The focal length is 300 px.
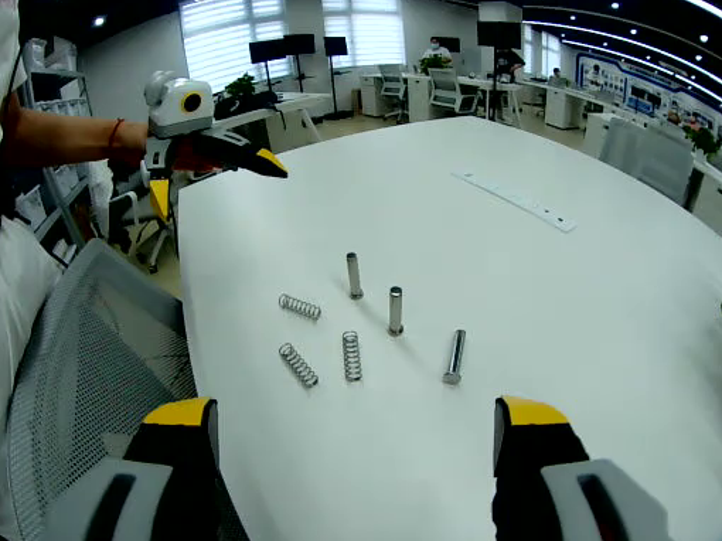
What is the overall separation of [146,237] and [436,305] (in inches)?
101.41

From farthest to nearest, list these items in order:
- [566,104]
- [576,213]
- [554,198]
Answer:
[566,104] → [554,198] → [576,213]

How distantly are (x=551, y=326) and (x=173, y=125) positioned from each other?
0.485 m

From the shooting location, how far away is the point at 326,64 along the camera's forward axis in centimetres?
400.2

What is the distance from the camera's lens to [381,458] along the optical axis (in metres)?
0.209

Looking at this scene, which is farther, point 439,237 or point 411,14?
point 411,14

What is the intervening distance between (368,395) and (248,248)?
31.4 cm

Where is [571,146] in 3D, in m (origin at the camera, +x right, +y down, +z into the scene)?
(3.081, -1.781, 3.280)

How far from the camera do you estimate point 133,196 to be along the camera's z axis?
4.573 ft

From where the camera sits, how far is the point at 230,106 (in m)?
1.838

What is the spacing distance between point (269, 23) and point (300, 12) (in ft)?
1.781

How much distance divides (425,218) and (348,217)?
0.426 ft

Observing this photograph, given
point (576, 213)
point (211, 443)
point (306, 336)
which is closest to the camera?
point (211, 443)

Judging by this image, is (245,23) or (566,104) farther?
(566,104)

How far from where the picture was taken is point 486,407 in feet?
0.764

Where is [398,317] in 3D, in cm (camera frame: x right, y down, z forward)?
(3.7, 4.7, 29.4)

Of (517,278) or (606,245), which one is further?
(606,245)

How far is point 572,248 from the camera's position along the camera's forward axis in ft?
1.282

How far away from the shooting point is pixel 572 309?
302 millimetres

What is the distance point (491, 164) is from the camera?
666 mm

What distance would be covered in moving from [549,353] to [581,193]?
1.620 ft

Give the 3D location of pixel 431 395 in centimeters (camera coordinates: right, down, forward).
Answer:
(6.4, 11.4, 25.0)

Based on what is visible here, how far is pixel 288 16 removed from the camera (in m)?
3.225
